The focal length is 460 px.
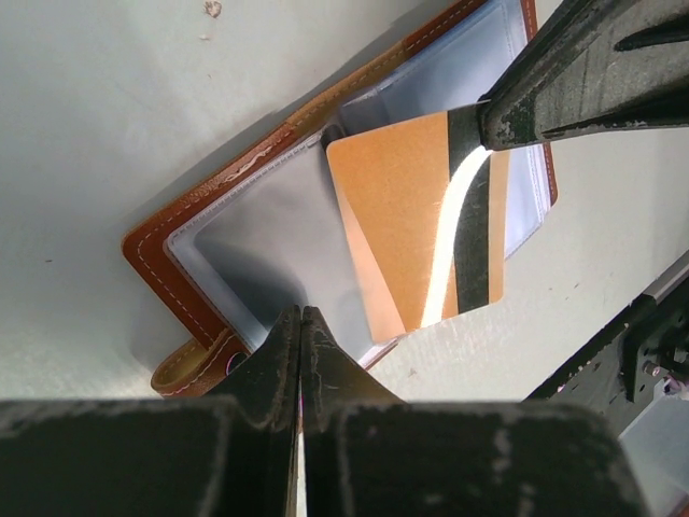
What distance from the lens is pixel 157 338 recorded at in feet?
0.437

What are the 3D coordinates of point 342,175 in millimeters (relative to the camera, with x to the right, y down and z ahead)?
(-1, -25, 140)

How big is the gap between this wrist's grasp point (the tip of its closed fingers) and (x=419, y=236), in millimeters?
47

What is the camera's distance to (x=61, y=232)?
10.9 cm

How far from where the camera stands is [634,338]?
323 millimetres

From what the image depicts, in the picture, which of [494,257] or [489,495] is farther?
[494,257]

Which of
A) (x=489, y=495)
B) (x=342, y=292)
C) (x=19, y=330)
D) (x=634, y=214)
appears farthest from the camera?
(x=634, y=214)

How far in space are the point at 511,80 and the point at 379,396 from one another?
0.091 meters

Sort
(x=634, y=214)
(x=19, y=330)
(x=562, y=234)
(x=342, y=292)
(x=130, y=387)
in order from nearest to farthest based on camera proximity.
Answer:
1. (x=19, y=330)
2. (x=130, y=387)
3. (x=342, y=292)
4. (x=562, y=234)
5. (x=634, y=214)

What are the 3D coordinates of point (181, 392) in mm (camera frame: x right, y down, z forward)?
(-48, 39, 130)

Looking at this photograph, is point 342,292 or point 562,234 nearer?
point 342,292

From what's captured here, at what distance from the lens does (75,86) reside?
100 mm

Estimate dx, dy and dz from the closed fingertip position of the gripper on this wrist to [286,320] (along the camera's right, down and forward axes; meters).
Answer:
(-0.002, -0.001, -0.023)

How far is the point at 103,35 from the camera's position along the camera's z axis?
0.327ft

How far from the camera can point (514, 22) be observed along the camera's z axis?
0.502 feet

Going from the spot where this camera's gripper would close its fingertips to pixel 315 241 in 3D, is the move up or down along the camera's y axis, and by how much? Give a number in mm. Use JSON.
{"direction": "up", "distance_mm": 23}

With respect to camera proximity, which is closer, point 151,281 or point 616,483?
point 616,483

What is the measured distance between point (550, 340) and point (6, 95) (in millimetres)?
273

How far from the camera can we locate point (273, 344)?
0.350 feet

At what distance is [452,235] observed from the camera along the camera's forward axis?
0.526 feet

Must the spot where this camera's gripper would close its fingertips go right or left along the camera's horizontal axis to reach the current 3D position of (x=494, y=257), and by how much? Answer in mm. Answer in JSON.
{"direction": "right", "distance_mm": 68}

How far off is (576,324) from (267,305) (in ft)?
0.702

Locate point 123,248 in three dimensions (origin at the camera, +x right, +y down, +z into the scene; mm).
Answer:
(-58, -3, 117)

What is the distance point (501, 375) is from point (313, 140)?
7.09 inches

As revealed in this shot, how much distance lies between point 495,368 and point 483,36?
0.547ft

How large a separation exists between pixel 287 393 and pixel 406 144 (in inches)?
3.37

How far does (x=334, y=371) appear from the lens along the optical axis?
0.090 meters
